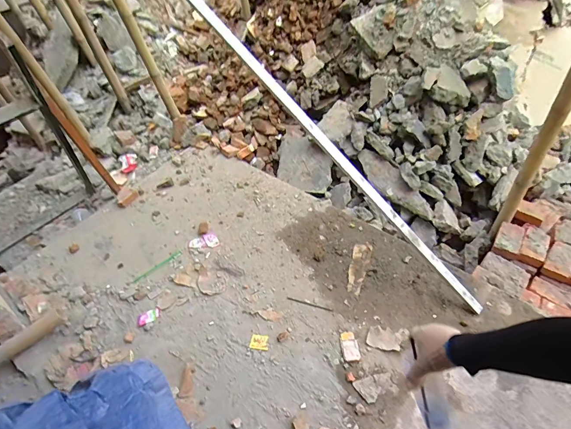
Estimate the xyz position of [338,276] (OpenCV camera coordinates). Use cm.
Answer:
(25.3, 29.4, 159.7)

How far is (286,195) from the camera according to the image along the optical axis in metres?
1.999

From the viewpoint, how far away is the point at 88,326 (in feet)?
4.906

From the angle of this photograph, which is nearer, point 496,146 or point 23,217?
point 496,146

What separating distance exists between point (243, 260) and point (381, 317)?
70.9 cm

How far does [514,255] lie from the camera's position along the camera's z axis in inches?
63.84

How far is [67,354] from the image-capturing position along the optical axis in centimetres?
140.5

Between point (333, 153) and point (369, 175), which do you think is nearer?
point (333, 153)

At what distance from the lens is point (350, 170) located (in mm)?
1366

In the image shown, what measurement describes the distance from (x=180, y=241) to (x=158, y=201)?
1.198ft

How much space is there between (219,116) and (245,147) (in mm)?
422

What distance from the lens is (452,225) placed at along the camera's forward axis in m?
1.897

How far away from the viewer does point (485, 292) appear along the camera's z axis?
148.0cm

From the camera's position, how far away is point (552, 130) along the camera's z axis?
147.0 cm

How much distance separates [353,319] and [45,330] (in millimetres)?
1326

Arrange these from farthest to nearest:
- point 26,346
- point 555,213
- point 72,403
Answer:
point 555,213 > point 26,346 > point 72,403

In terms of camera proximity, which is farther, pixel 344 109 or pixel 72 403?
pixel 344 109

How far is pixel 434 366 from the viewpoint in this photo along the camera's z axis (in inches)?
24.06

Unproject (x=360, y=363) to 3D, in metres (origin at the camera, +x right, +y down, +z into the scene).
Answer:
(0.295, 0.585, 1.306)

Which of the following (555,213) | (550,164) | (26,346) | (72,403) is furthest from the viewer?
(550,164)

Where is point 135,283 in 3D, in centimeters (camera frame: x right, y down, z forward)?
(-73.0, 33.7, 164.8)

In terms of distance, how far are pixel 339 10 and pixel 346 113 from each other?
0.681 metres

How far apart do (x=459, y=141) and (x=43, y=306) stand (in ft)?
7.384
